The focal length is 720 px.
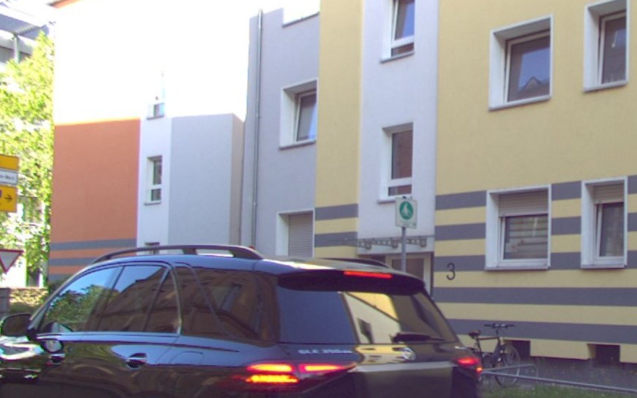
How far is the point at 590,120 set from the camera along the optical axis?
36.2 ft

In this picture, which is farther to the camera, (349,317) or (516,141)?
(516,141)

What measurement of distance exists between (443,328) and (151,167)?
22315 mm

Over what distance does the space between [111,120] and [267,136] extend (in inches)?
459

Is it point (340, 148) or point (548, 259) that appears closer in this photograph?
point (548, 259)

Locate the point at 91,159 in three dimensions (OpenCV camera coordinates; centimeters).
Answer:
(-787, -126, 2784)

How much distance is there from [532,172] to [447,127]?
2090 millimetres

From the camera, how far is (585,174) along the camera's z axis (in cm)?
1098

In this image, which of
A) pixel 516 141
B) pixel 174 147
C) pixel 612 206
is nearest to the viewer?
pixel 612 206

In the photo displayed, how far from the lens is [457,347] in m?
4.16

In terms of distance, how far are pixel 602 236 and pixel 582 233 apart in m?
0.49

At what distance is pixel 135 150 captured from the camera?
2603 cm

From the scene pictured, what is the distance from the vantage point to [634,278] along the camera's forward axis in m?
10.1

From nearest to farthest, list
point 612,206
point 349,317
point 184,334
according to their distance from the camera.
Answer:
point 349,317 < point 184,334 < point 612,206

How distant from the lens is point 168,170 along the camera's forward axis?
24670 mm

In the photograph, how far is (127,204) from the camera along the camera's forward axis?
1027 inches

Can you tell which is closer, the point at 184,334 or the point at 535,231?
the point at 184,334

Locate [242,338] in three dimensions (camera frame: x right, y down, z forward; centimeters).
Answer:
(-37, 68, 366)

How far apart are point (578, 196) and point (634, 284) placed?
1672 millimetres

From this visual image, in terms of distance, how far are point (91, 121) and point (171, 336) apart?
2510 cm

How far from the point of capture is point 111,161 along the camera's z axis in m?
27.0

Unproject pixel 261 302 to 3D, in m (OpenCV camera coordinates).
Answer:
(-0.28, 0.51, 3.73)

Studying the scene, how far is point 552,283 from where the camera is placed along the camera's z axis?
11.2 m
